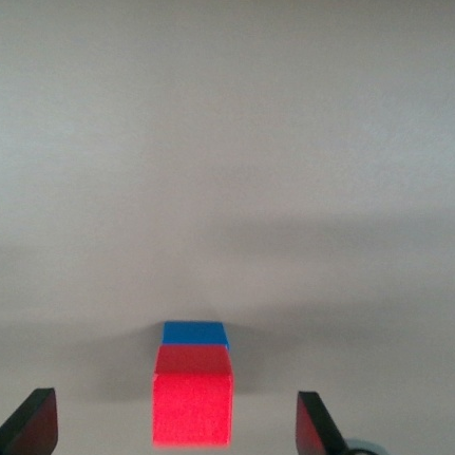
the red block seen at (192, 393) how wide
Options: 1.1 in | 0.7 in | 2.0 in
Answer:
2.0 in
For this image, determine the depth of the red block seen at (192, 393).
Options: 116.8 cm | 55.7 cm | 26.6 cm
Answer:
26.6 cm
